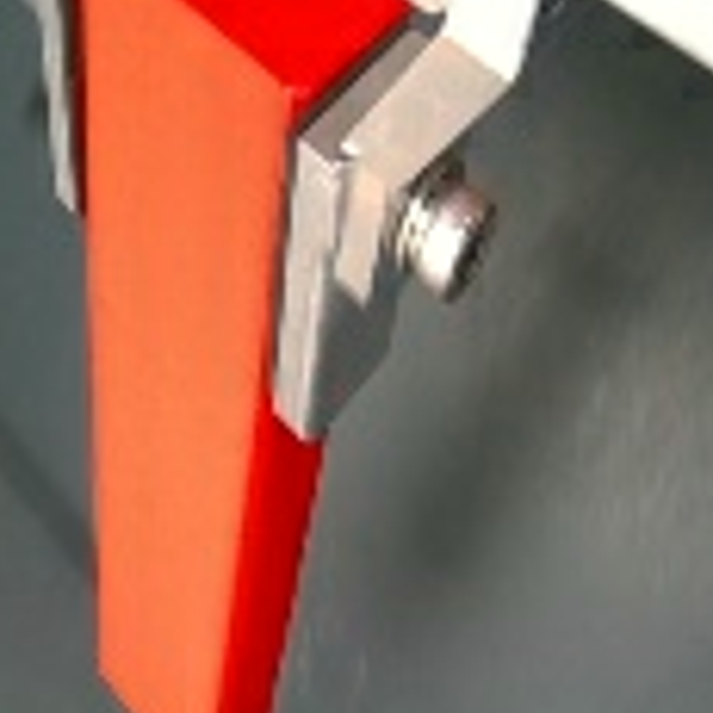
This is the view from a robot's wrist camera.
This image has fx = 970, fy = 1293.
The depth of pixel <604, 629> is 35.8 cm.
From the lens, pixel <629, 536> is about 35.5 cm away.
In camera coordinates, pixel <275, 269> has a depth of 12.7 cm.
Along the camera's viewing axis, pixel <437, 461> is 37.9 cm out.
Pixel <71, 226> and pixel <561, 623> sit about 24.6 cm from each other.
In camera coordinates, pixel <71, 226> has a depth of 43.6 cm.
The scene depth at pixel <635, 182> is 35.4 cm.
